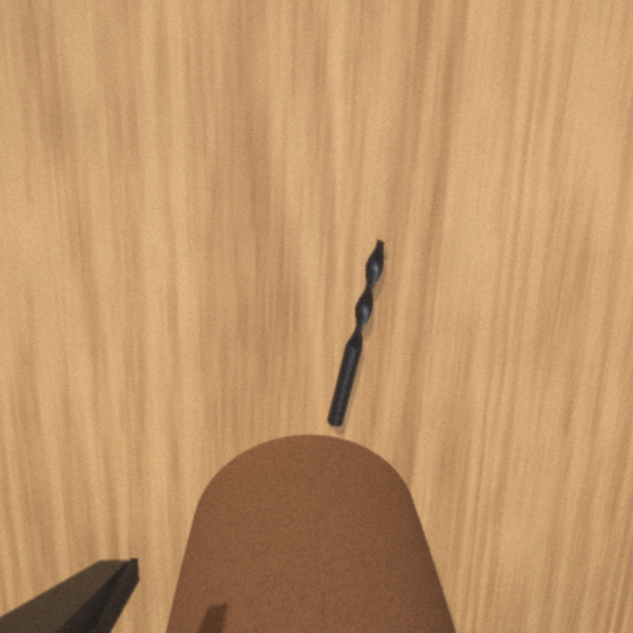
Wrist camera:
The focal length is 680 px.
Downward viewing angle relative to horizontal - 71 degrees
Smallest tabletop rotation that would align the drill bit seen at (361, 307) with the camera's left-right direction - 78 degrees
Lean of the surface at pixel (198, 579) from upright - 1 degree
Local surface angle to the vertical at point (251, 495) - 1 degree
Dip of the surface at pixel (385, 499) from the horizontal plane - 89 degrees
